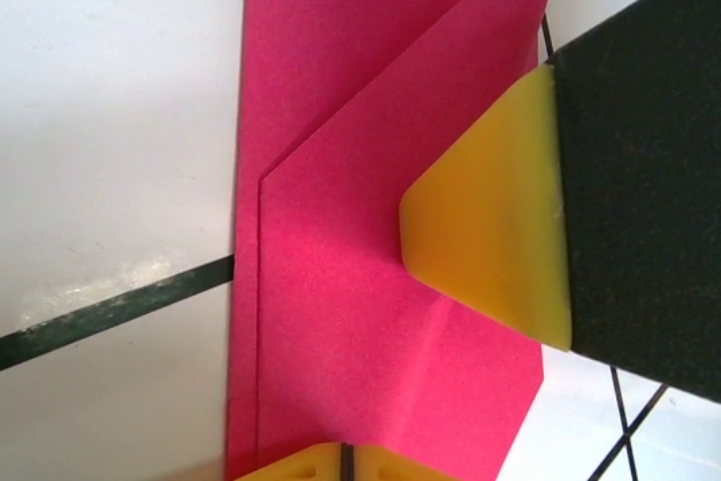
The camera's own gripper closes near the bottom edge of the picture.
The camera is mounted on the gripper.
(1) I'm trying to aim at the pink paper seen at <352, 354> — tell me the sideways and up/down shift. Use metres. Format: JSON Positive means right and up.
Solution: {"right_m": 0.001, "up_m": 0.015}
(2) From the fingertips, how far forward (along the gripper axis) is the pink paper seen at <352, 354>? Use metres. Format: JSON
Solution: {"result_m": 0.015}
